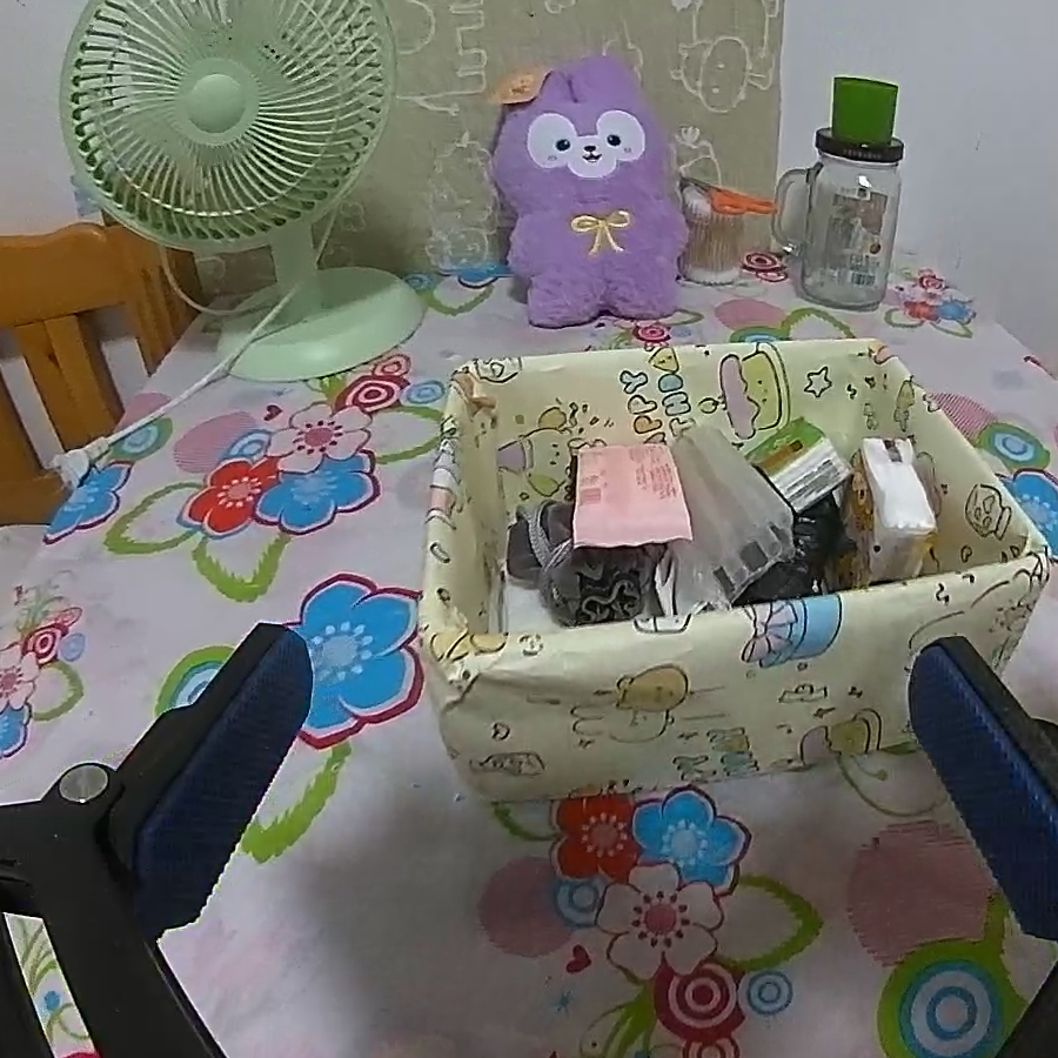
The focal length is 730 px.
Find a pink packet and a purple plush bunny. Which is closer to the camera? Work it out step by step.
Pink packet: at (633, 502), depth ≈ 25.4 cm
Purple plush bunny: at (581, 162), depth ≈ 51.9 cm
Compare the depths: 25.4 < 51.9
Closer to the camera: pink packet
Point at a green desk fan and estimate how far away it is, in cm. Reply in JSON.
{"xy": [228, 76], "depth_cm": 33.3}
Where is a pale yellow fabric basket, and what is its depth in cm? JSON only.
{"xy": [789, 682], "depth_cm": 20.0}
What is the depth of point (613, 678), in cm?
18.2
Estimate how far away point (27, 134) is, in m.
0.494
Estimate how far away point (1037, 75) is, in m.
0.604
